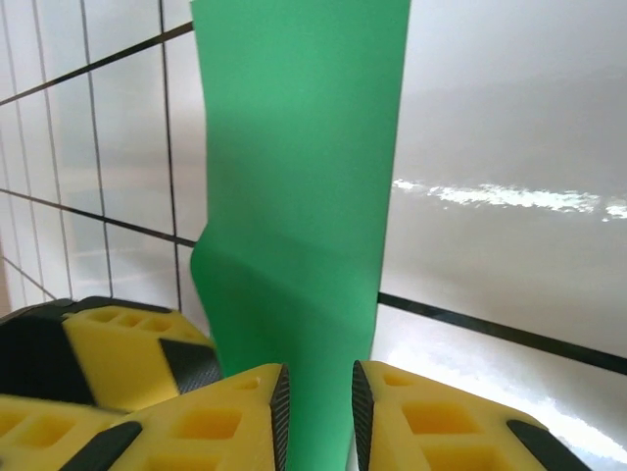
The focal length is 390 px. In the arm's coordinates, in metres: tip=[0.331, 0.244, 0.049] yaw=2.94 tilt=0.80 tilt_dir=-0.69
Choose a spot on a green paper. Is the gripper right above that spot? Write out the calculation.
Green paper: at (301, 76)
Where the gripper would land: (402, 338)
Offset right in the image ≈ -0.036 m
Offset up in the image ≈ 0.086 m
Image right, in the arm's axes = (cos(yaw), sin(yaw)) = (cos(2.94), sin(2.94)) = (-0.980, 0.200)
Image up, in the arm's axes = (-sin(yaw), cos(yaw)) = (-0.200, -0.980)
Move = offset right × image right + offset up × image up = -0.036 × (-0.980, 0.200) + 0.086 × (-0.200, -0.980) = (0.018, -0.091) m
New position = tip + move = (0.331, 0.244) + (0.018, -0.091) = (0.349, 0.153) m
Length of the move = √(0.018² + (-0.091)²) = 0.093 m
Lined up (within 0.02 m)? 0.093 ≥ 0.02, so no
